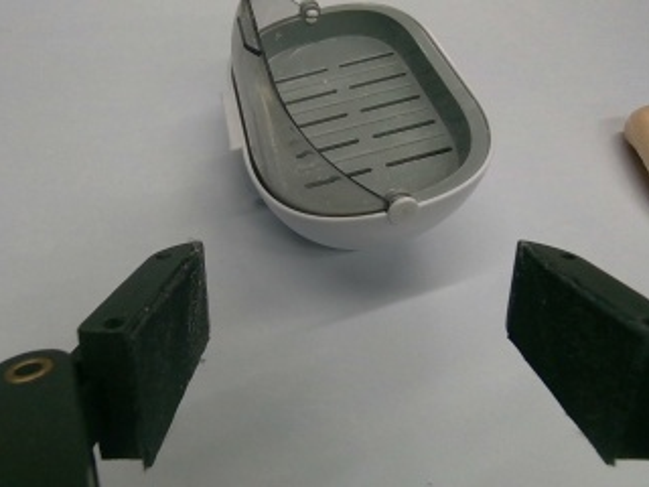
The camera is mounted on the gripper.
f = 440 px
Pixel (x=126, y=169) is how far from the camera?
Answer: 19.1 centimetres.
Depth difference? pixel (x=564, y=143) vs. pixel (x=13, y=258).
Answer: 10.0 centimetres.
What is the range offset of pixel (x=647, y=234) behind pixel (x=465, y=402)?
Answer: 6.9 centimetres.
